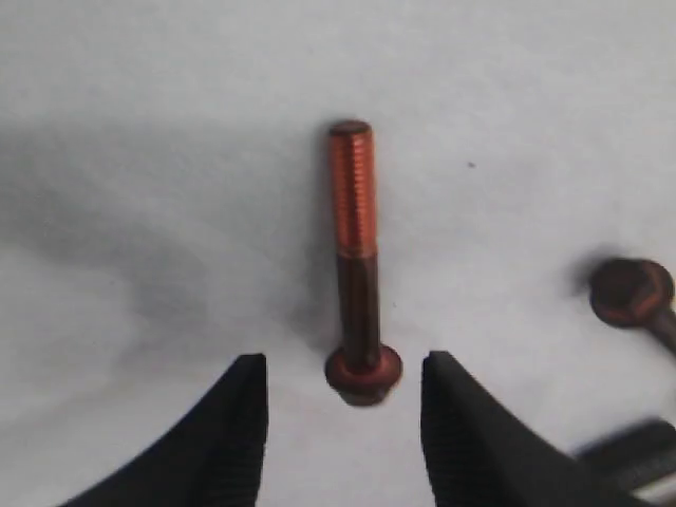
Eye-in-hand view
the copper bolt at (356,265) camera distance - 0.133 m
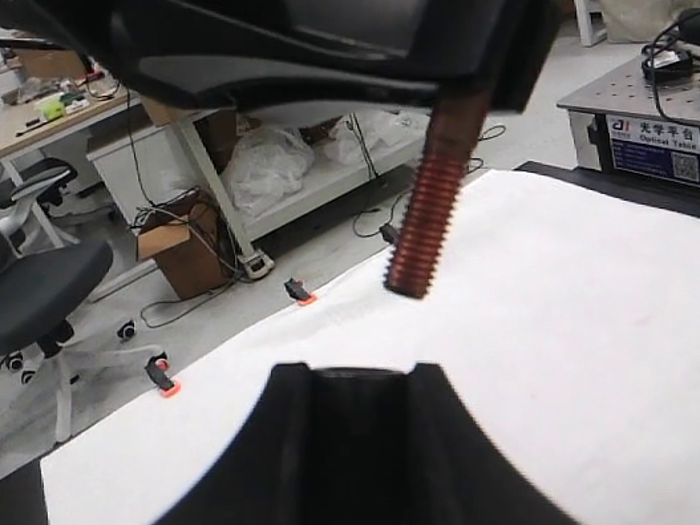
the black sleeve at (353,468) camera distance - 0.104 m
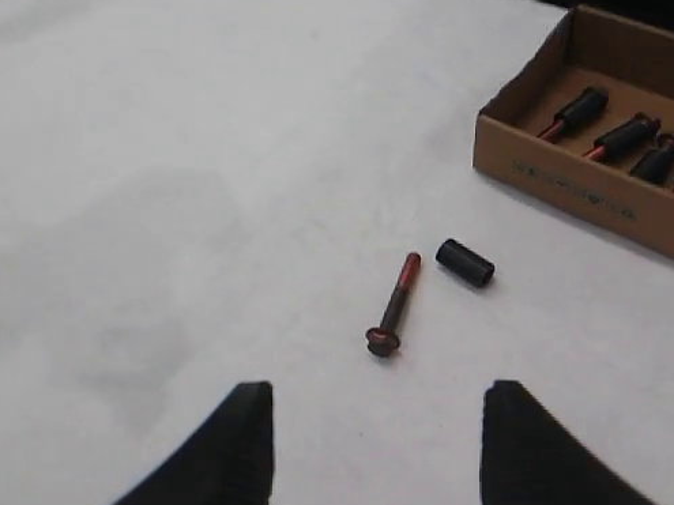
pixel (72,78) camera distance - 0.545 m
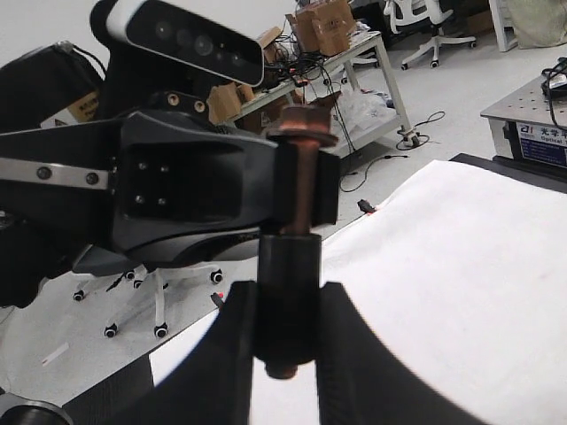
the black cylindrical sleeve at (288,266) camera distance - 0.119 m
